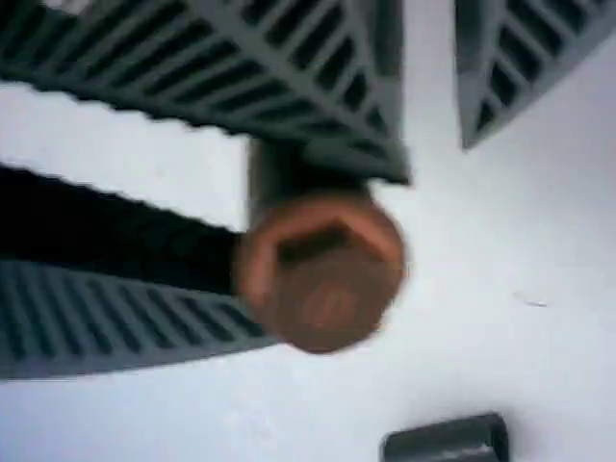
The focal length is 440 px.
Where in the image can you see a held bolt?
(321,283)

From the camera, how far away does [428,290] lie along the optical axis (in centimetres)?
28.3
